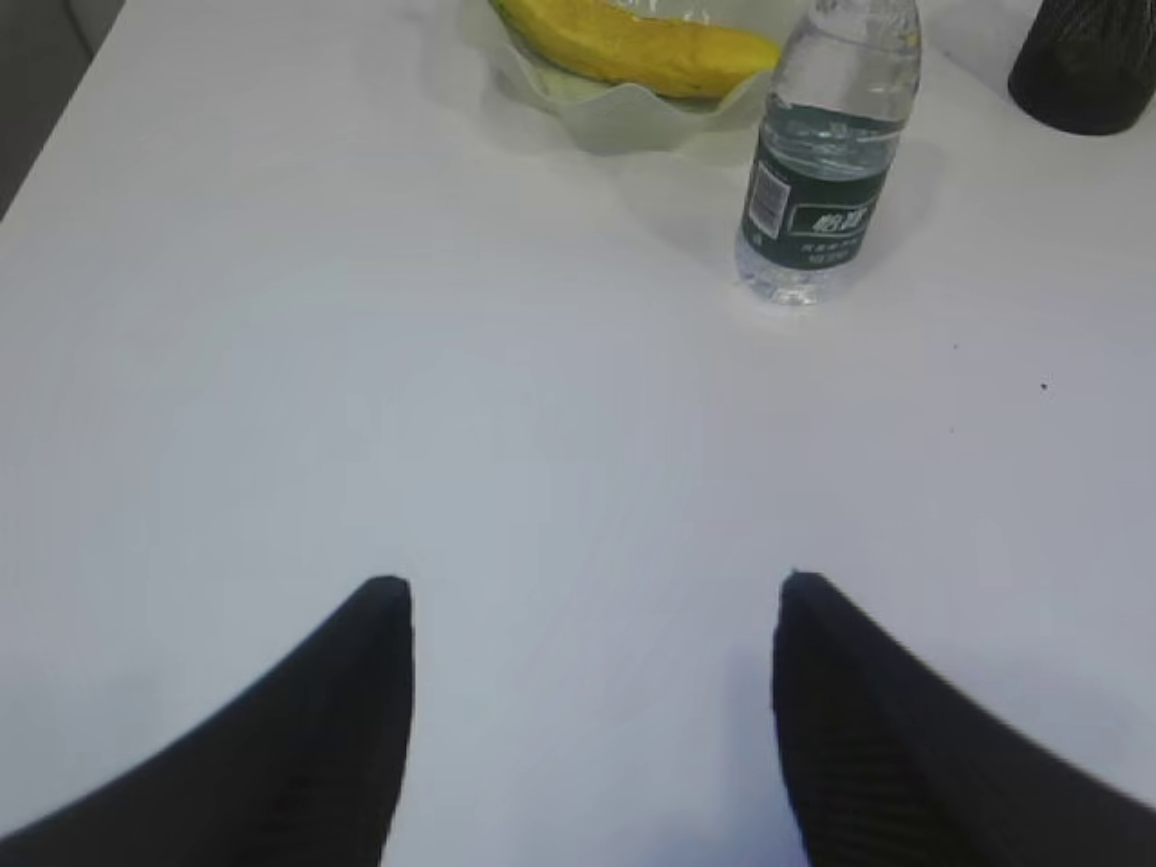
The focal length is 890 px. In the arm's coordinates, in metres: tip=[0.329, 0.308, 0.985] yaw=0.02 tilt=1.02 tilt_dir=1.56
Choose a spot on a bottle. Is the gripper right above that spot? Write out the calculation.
Bottle: pixel (824, 154)
Spot straight below the gripper: below the image
Error right in the image ≈ 0.104 m
Error up in the image ≈ 0.263 m
Image right, in the arm's axes = (cos(yaw), sin(yaw)) = (cos(0.02), sin(0.02)) = (1.000, 0.020)
Image up, in the arm's axes = (-sin(yaw), cos(yaw)) = (-0.020, 1.000)
Move = error right × image right + error up × image up = 0.104 × (1.000, 0.020) + 0.263 × (-0.020, 1.000) = (0.099, 0.265) m
Goal = tip + move = (0.329, 0.308) + (0.099, 0.265) = (0.428, 0.573) m
Distance to move = √(0.099² + 0.265²) = 0.283 m
Lined up (within 0.02 m)? 0.283 ≥ 0.02, so no
